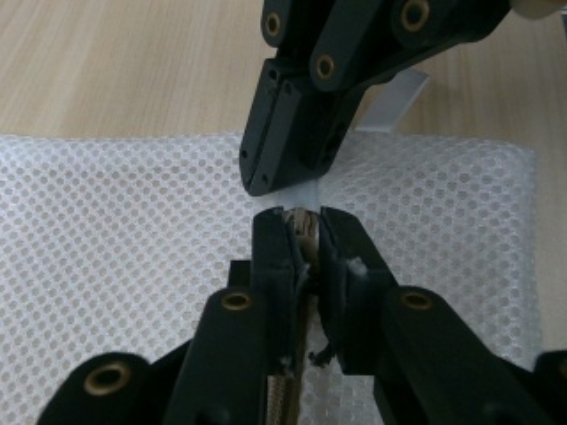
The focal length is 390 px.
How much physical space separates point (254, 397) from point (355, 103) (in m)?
0.073

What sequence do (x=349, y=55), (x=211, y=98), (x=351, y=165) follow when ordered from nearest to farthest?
1. (x=349, y=55)
2. (x=351, y=165)
3. (x=211, y=98)

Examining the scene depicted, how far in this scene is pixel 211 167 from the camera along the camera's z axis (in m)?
0.131

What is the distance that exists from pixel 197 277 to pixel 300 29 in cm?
7.4

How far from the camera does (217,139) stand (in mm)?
134

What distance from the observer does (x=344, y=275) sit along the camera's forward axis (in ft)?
0.246

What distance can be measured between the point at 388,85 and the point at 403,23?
0.067 m

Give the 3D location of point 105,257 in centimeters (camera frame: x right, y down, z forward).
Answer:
(-5.8, 1.5, 12.4)

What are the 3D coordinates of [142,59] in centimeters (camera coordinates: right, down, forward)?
(-6.1, -6.7, 16.5)

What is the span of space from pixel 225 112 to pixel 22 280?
9.2cm

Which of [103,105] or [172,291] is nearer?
[172,291]

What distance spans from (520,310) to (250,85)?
0.120 metres

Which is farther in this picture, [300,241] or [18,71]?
[18,71]

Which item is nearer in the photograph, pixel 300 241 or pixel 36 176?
pixel 300 241

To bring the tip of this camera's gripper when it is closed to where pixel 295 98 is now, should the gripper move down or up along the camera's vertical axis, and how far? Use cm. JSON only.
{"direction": "up", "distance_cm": 3.5}

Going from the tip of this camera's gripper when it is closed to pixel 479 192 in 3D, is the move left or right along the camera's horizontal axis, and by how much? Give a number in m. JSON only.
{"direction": "right", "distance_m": 0.050}

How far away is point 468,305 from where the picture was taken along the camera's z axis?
104 mm

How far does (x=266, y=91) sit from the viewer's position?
9.7cm

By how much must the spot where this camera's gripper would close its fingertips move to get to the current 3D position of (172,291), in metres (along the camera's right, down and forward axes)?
(-0.040, 0.016, 0.002)

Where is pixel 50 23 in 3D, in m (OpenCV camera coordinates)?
(-0.112, -0.090, 0.179)

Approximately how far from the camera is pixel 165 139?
5.42 inches

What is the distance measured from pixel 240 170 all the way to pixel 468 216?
71mm

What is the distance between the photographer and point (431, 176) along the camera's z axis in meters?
0.116

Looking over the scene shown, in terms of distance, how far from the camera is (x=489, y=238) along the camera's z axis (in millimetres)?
109

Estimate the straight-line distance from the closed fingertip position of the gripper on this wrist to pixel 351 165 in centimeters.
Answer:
2.9

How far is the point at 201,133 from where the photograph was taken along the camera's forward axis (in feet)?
0.478

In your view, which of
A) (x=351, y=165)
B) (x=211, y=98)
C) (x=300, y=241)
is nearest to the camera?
(x=300, y=241)
